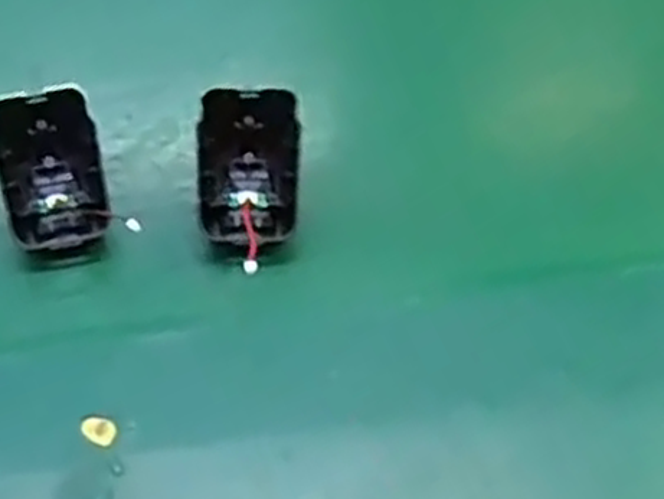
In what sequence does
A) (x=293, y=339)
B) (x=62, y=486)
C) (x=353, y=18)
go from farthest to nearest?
(x=353, y=18) → (x=293, y=339) → (x=62, y=486)

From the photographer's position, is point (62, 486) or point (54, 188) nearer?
point (62, 486)

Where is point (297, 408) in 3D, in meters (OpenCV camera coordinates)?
(-0.013, 0.061, 0.383)

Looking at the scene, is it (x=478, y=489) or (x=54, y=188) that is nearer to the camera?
(x=478, y=489)

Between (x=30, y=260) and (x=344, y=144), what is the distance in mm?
560

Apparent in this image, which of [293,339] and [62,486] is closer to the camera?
[62,486]

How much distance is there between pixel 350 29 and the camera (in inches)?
36.21

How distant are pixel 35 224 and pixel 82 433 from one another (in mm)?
105

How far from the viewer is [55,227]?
0.430 m

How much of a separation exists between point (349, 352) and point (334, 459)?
0.151 ft

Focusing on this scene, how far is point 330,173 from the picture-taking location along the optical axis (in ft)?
3.107

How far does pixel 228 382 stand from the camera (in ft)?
1.272

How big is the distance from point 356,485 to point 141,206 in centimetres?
16.1

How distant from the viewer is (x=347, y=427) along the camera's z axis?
38.1 centimetres

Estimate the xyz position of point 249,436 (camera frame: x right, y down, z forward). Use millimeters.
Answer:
(-31, 70, 376)

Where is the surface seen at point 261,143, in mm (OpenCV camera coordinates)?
(-32, -48, 452)

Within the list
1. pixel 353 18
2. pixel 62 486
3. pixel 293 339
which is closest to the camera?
pixel 62 486

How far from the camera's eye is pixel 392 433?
381 mm

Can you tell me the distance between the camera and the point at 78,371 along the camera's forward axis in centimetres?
38.4

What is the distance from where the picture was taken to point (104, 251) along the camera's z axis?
1.407 feet

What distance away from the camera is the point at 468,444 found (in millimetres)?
383

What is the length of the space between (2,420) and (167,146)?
0.156 metres
